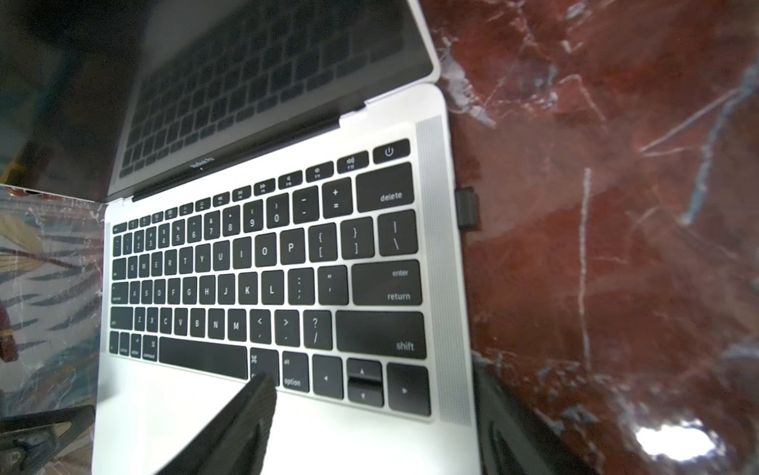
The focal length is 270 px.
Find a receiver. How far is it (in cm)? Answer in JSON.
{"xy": [467, 208], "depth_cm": 9.7}
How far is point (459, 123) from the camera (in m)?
0.109
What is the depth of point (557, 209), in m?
0.092
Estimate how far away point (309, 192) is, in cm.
13.1
